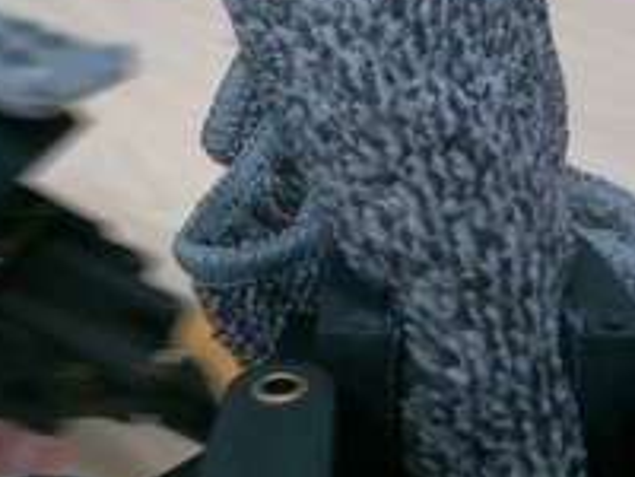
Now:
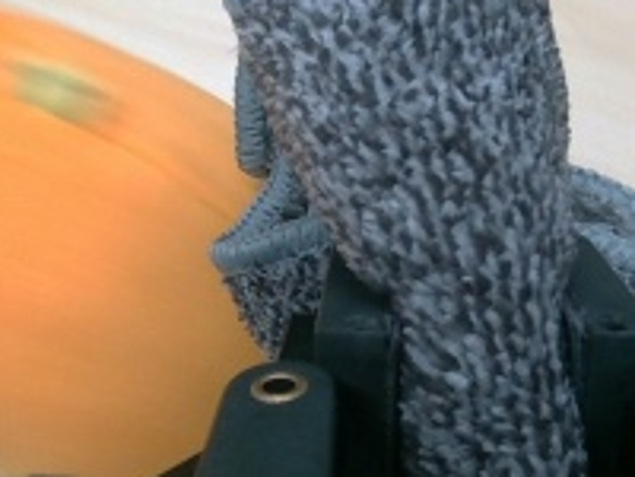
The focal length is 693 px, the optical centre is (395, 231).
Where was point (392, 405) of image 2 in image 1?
moved
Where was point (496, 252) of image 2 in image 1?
moved
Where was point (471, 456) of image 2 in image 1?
moved
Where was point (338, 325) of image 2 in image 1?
on the gripper
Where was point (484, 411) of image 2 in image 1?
moved
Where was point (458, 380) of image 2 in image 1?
moved
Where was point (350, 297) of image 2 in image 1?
on the gripper
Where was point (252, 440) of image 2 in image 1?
on the gripper
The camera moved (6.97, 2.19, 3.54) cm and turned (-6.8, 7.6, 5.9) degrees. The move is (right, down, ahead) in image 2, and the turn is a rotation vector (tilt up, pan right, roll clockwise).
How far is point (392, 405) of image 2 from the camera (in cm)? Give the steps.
In image 1: it moved, so can't triangulate
Depth by eye ≈ 7.5 cm
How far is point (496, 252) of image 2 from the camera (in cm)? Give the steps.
In image 1: it moved, so can't triangulate
Depth by eye ≈ 7.4 cm
